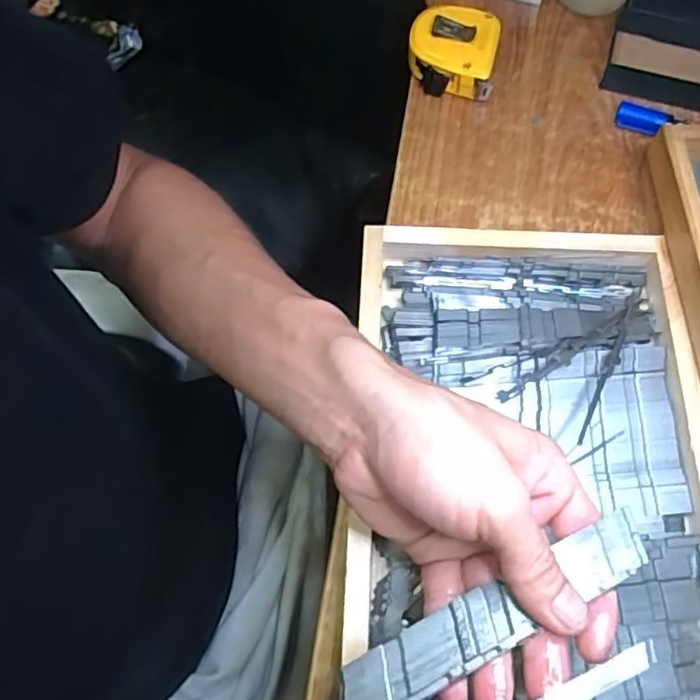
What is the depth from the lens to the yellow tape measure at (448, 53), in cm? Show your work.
Edge pixels: (454, 5), (454, 97)
Actual size across the view ≈ 7.0 cm
Apparent size = 97 − 5 = 92 px
Focal length ≈ 600 px
Depth = focal length × actual size / apparent size = 600 × 7.0 / 92 = 45.7 cm
